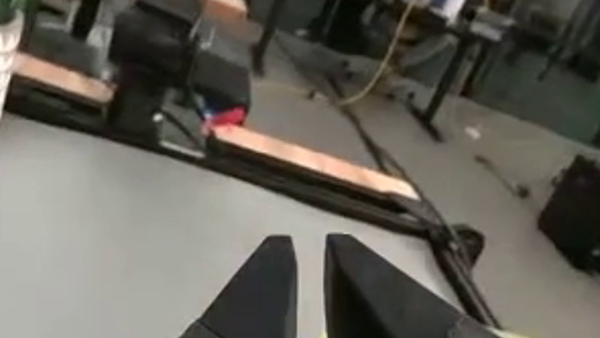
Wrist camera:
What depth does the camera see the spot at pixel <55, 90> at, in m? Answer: 0.69 meters
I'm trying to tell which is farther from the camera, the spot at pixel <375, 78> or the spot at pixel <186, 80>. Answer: The spot at pixel <375, 78>
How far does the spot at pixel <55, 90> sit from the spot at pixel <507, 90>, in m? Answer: 5.03 meters
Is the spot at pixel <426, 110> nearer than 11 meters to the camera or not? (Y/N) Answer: Y
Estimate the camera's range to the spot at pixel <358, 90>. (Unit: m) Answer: 4.83 meters
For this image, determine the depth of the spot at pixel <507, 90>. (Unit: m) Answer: 5.32 meters
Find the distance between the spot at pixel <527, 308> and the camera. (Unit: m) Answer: 2.77 meters
